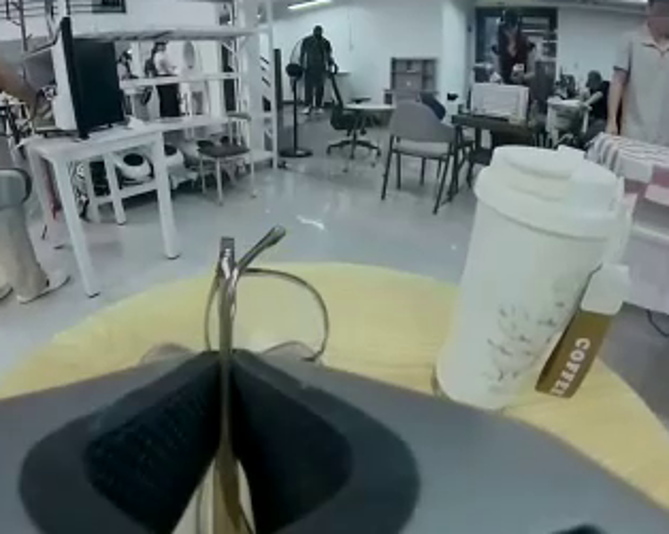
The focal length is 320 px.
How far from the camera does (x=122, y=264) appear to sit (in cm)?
155.8

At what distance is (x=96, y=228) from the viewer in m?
1.848

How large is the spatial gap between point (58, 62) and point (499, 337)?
5.022 feet

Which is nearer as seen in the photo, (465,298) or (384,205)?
(465,298)

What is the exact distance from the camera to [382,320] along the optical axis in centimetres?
35.5

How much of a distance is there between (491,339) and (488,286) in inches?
1.44

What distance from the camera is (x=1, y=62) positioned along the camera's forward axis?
601 mm

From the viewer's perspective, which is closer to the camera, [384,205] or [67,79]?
[67,79]

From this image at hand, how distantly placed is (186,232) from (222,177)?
1092 mm

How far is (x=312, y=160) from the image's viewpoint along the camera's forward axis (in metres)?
3.576

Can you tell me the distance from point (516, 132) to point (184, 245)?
7.931 ft

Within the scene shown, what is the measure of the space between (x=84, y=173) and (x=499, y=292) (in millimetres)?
2503

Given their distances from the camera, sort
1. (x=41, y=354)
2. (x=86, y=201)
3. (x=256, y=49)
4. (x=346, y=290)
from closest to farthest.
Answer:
1. (x=41, y=354)
2. (x=346, y=290)
3. (x=86, y=201)
4. (x=256, y=49)

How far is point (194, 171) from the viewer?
7.944ft

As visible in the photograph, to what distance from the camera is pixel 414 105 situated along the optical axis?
2.062 metres

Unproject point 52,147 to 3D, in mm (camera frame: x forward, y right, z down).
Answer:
(938, -1170, -471)

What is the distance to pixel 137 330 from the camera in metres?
0.287

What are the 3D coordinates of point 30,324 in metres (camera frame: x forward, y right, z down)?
(1.062, -1.334, 0.348)

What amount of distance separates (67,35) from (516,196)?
1.302m

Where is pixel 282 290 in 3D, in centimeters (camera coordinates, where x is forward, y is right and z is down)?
(38.1, -6.0, 2.8)

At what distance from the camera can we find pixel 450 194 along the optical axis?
2.633 m

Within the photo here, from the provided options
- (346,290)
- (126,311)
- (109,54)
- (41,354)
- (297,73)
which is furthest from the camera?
(297,73)

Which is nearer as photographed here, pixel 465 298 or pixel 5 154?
pixel 465 298
